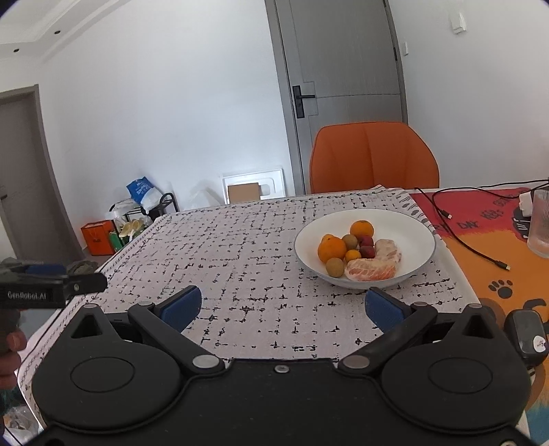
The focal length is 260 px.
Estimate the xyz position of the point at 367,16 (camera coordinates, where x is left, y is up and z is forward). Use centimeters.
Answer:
(-60.6, 147.8, 127.1)

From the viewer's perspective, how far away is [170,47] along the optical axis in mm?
1476

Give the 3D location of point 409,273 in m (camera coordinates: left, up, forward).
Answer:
(-0.146, -0.053, 0.262)

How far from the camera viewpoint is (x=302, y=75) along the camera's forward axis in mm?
1529

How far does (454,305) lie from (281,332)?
0.21 m

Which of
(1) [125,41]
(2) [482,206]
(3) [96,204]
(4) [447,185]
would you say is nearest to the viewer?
(2) [482,206]

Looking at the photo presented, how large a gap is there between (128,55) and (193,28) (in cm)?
62.7

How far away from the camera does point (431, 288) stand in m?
0.28

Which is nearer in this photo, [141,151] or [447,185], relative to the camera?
[447,185]

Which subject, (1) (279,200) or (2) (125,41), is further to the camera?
(2) (125,41)

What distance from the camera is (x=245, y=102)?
1654 mm

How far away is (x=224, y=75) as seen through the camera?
1.57 meters

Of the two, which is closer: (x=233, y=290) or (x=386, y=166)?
(x=233, y=290)

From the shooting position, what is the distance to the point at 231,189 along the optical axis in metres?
1.89

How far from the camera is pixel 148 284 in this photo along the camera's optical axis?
0.39 m

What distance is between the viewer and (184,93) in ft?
5.39

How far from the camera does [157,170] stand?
6.340 feet

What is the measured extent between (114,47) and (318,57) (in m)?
1.75

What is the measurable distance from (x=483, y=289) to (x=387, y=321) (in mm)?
278

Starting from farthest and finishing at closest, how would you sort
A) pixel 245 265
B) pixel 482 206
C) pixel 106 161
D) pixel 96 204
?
pixel 96 204
pixel 106 161
pixel 482 206
pixel 245 265

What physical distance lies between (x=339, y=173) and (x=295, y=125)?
40.15 inches

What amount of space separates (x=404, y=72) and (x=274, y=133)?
1054 mm

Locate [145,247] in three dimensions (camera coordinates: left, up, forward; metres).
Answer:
(0.308, -0.047, 0.522)
